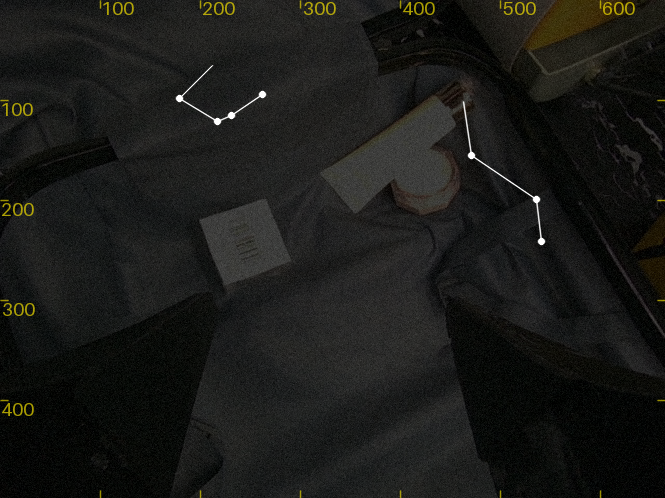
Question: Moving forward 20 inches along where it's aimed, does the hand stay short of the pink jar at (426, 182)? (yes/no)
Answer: no

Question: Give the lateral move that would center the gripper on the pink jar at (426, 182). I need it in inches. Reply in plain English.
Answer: That's 3.4 inches to the right.

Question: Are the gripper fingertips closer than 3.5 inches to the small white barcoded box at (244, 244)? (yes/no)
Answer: no

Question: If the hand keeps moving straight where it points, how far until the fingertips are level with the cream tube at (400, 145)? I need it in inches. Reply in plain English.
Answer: About 8.9 inches, forward only.

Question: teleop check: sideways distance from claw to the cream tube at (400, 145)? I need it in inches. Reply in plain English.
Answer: Maybe 2.4 inches to the right.

